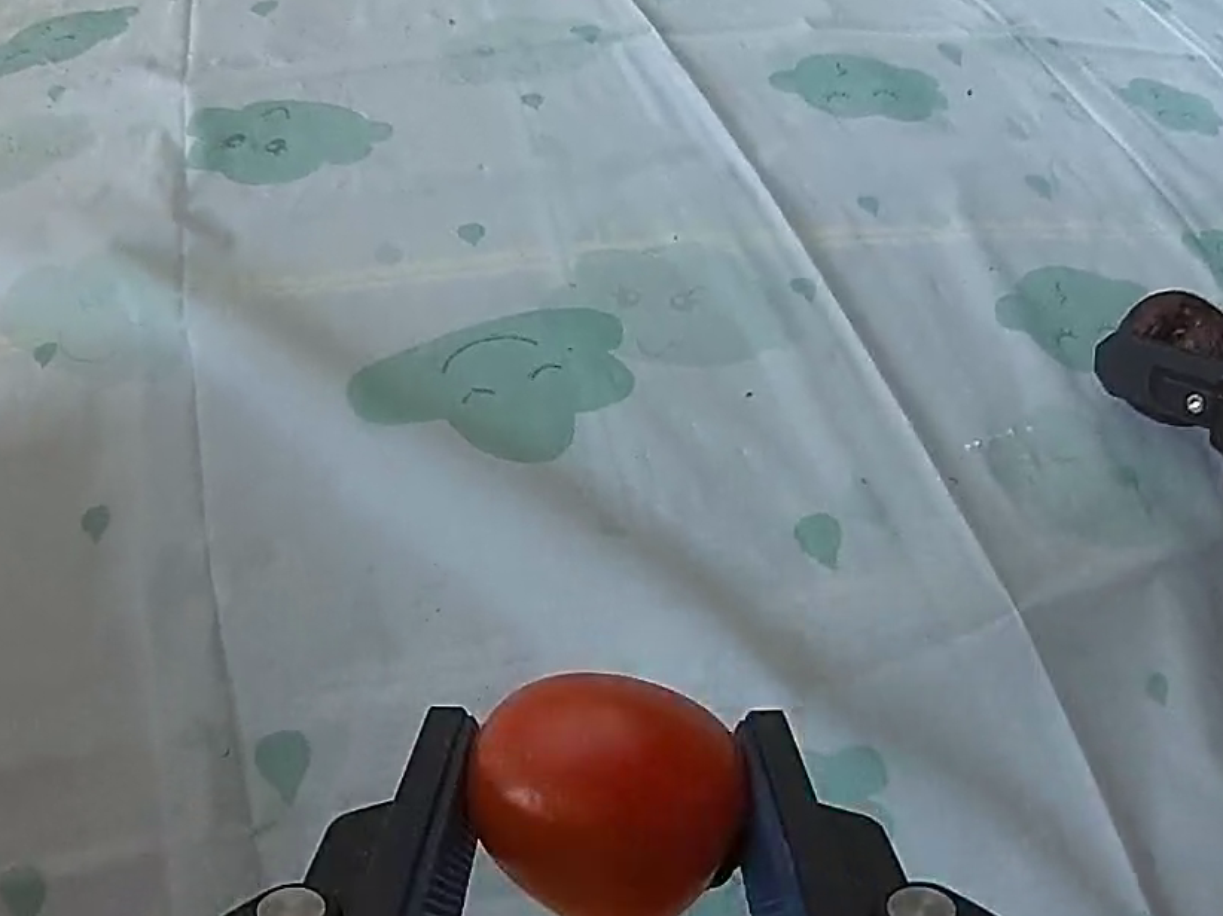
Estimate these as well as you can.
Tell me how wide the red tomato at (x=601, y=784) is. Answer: 3.3 cm
